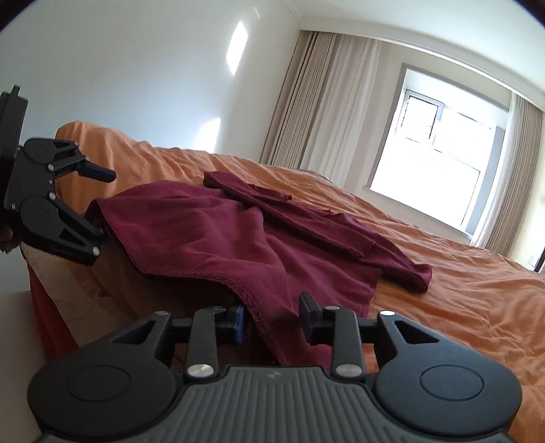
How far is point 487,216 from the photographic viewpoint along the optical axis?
1.986m

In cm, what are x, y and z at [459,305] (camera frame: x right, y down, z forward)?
(32.6, 12.0, 34.6)

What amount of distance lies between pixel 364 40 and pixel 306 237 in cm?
324.1

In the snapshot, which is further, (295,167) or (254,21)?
(295,167)

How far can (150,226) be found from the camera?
0.236m

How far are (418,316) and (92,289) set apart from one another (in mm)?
424

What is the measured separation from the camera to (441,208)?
278.7 centimetres

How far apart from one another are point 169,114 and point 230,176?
1.628m

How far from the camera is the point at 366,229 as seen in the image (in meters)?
0.511

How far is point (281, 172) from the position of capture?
34.69 inches

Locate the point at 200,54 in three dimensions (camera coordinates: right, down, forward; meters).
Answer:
(-0.622, -1.545, 1.659)

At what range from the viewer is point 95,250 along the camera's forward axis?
175 mm

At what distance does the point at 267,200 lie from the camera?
1.693 ft

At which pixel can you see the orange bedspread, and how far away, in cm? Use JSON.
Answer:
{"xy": [442, 289], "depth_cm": 40.6}

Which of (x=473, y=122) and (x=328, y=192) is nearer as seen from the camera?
(x=328, y=192)

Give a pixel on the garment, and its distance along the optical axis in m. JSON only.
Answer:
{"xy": [221, 239], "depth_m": 0.259}

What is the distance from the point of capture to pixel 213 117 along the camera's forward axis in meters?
2.179

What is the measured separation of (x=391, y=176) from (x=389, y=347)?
10.964 feet
